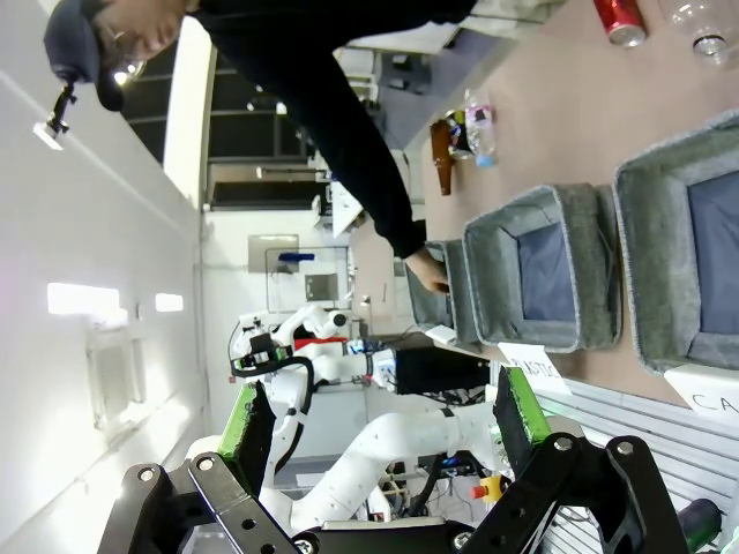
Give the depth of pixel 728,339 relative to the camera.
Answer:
Close to 0.317 m.
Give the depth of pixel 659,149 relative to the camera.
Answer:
Close to 0.315 m.
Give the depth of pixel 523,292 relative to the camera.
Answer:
Close to 0.735 m.
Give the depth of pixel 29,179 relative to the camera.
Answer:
Close to 1.611 m.
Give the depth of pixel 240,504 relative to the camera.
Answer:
Close to 0.087 m.
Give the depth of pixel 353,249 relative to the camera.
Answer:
Close to 2.676 m.
